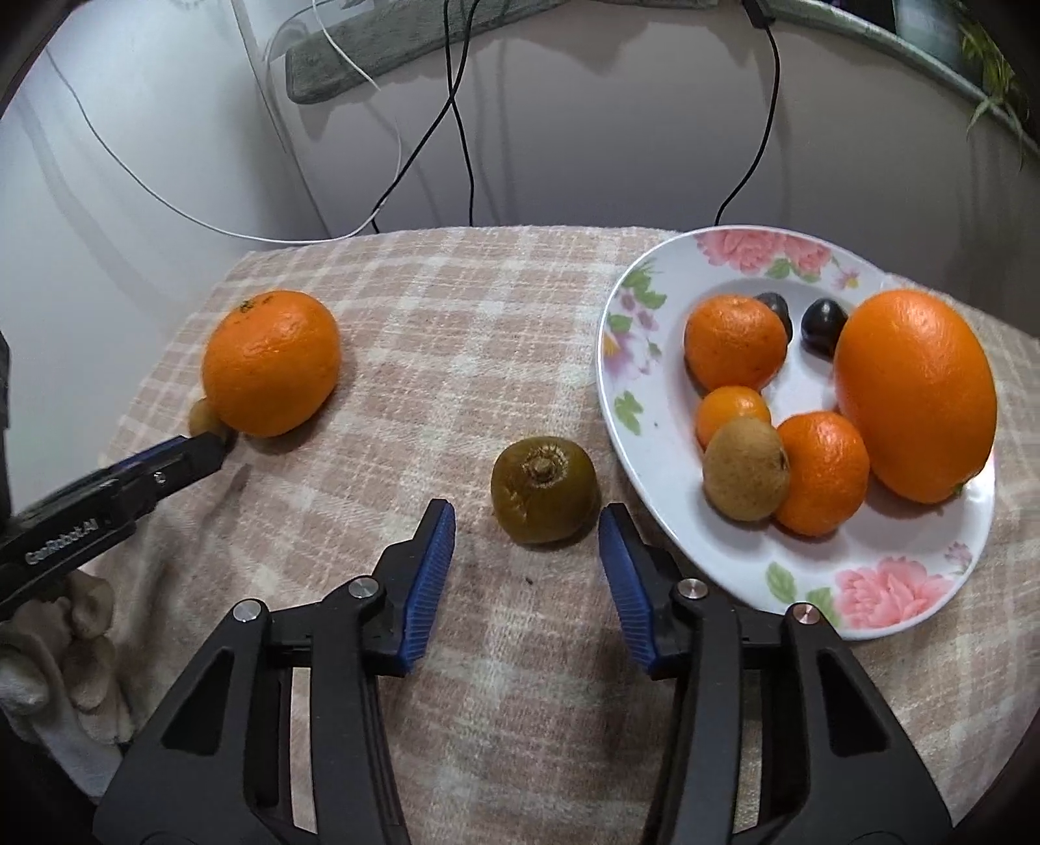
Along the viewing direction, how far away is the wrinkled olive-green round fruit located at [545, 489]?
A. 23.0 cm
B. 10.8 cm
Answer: B
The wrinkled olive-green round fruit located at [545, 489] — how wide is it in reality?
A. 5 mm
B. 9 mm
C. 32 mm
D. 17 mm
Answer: C
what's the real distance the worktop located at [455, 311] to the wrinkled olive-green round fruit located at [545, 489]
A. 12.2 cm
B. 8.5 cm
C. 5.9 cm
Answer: A
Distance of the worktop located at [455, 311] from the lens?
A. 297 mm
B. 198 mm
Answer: B
